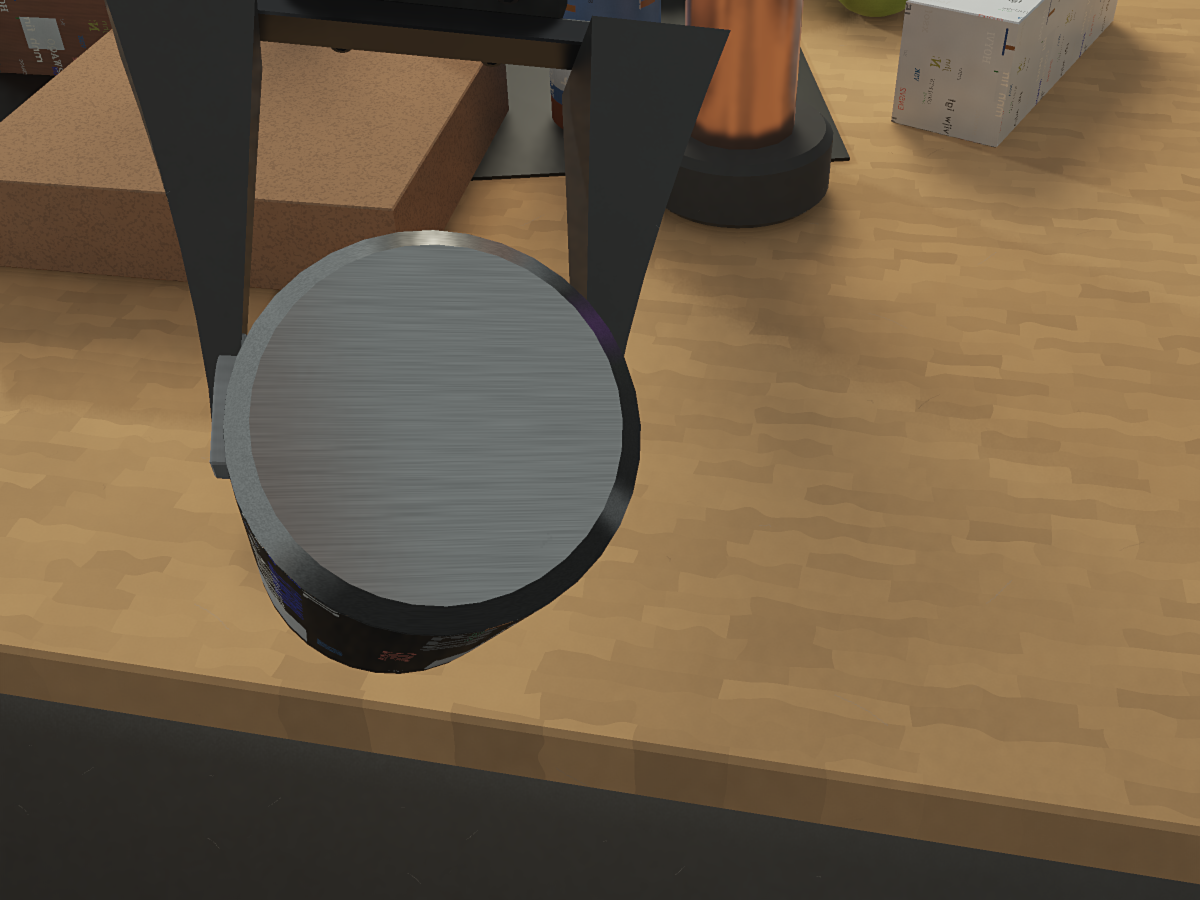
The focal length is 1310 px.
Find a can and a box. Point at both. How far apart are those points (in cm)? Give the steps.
Can: at (427, 446), depth ≈ 20.2 cm
Box: at (987, 61), depth ≈ 69.6 cm
Offset in the image plane ≈ 31.1 cm
Depth offset = 69.6 − 20.2 = 49.4 cm
Distance = √(offset in the image plane² + depth offset²) = √(31.1² + 49.4²) = 58.4 cm
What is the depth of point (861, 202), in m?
0.679
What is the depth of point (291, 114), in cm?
66.0
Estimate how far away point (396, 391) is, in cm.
20.3
